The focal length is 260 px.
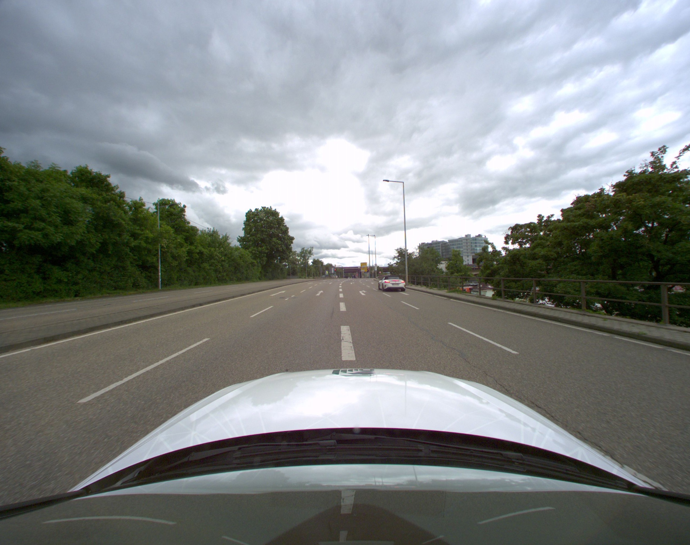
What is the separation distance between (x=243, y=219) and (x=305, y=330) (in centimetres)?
5451

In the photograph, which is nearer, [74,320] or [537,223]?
[74,320]

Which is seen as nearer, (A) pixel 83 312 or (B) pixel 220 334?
(B) pixel 220 334

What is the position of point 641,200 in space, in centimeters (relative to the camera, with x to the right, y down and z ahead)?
(843, -201, 746)

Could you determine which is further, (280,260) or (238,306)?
(280,260)

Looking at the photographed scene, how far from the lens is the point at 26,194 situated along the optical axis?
42.1 feet

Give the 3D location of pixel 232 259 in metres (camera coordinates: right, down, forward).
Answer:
(-18.32, -1.81, 40.27)

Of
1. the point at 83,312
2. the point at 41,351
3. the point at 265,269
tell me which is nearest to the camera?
the point at 41,351

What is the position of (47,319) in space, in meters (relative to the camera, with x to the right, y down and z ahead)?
(-10.24, 1.63, 8.74)

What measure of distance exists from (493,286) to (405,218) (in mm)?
15406

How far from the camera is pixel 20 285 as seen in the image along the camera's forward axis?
44.5 ft

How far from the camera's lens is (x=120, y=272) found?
66.5 ft

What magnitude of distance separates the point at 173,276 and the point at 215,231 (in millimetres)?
14467

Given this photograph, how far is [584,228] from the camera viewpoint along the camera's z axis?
10.2 meters

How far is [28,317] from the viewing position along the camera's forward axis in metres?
9.23

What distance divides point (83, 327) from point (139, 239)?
666 inches

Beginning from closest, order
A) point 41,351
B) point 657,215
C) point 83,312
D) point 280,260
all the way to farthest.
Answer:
point 41,351, point 657,215, point 83,312, point 280,260

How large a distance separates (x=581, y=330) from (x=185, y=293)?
23389 mm

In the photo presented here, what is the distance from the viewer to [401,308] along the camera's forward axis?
1094 cm

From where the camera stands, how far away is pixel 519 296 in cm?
1338

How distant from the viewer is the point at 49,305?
13.1 meters

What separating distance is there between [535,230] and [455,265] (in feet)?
187

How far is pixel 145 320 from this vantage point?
28.5 ft
